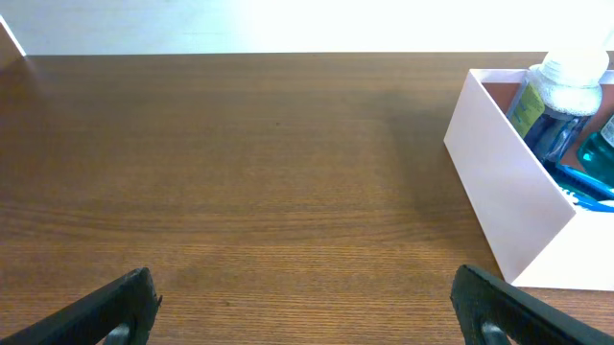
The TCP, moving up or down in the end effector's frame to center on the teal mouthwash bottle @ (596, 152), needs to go 5.3 centimetres down.
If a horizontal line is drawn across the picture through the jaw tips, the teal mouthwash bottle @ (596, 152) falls above it.
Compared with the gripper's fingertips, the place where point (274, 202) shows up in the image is higher.
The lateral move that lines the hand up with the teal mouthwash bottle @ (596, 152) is 30.8 centimetres to the right.
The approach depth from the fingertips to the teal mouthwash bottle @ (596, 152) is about 23.7 centimetres.
